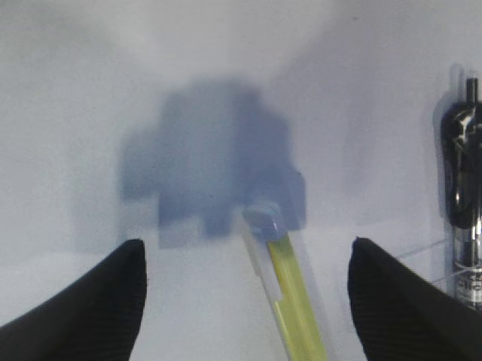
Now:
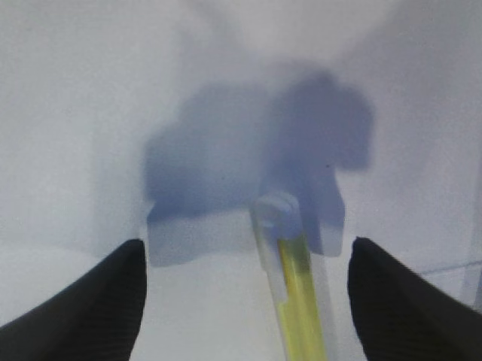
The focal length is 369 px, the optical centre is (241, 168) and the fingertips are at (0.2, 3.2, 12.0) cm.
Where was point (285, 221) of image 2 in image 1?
[271, 225]
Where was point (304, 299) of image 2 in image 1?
[297, 295]
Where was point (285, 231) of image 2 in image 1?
[272, 233]
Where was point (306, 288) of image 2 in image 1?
[297, 284]
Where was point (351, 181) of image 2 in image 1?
[320, 183]
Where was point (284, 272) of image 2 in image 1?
[276, 271]
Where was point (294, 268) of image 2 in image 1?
[284, 267]
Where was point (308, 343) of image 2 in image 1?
[306, 337]
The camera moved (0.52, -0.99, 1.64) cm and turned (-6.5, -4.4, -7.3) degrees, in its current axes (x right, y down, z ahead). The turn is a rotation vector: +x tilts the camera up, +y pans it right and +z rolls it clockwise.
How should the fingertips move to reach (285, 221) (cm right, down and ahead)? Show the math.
Match in image 1: (271, 225)
Lens distortion: small
With the camera's turn undone = (271, 225) rotated by (6.5, 4.4, 7.3) degrees = (294, 188)
Parallax in y = 188 − 221 = -33 px
Pixels from centre = 188 − 168 = 20 px
Depth = (focal length × move down − pixels from centre × move ahead) / parallax = (369 × (-0.99) − 20 × 1.64) / (-33) = (-365.31 − 32.8) / (-33) = -398.11 / (-33) = 12.1 cm
Right of the camera = (x − centre x) × depth / focal length = (285 − 241) × 12.1 / 369 = 1.4 cm
Down from the camera = (y − centre y) × depth / focal length = (221 − 168) × 12.1 / 369 = 1.7 cm
From the fingertips = (right, down, depth) − fingertips = (1.4, 1.7, 12.1) − (0.2, 3.2, 12.0) = (1.2, -1.5, 0.1) cm
Is that point where the fingertips would close? maybe
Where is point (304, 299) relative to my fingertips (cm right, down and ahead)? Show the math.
Match in image 1: (297, 295)
Lens distortion: small
With the camera's turn undone = (297, 295) rotated by (6.5, 4.4, 7.3) degrees = (310, 259)
Parallax in y = 259 − 299 = -40 px
Pixels from centre = 259 − 168 = 91 px
Depth = (focal length × move down − pixels from centre × move ahead) / parallax = (369 × (-0.99) − 91 × 1.64) / (-40) = (-365.31 − 149.24) / (-40) = -514.55 / (-40) = 12.9 cm
Right of the camera = (x − centre x) × depth / focal length = (304 − 241) × 12.9 / 369 = 2.2 cm
Down from the camera = (y − centre y) × depth / focal length = (299 − 168) × 12.9 / 369 = 4.6 cm
From the fingertips = (right, down, depth) − fingertips = (2.2, 4.6, 12.9) − (0.2, 3.2, 12.0) = (2.0, 1.4, 0.9) cm
Is that point where the fingertips would close? maybe
